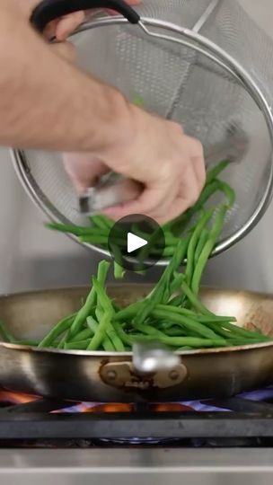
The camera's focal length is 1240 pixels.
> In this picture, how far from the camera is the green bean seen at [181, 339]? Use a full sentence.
Relative to the camera, the green bean seen at [181, 339] sits at a depth of 1.34 m.
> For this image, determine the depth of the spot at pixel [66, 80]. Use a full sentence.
In this image, the depth of the spot at pixel [66, 80] is roughly 1.20 m.
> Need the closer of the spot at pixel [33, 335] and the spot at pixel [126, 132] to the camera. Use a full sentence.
In this photo, of the spot at pixel [33, 335] and the spot at pixel [126, 132], the one closer to the camera is the spot at pixel [126, 132].
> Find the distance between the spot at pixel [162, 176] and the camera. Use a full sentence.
Seen from the camera, the spot at pixel [162, 176] lies at a depth of 1.35 m.
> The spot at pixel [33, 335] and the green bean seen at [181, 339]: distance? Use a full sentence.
The Euclidean distance from the spot at pixel [33, 335] to the green bean seen at [181, 339] measures 0.26 m.
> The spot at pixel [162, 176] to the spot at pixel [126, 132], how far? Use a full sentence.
The direct distance between the spot at pixel [162, 176] and the spot at pixel [126, 132] works out to 0.09 m.
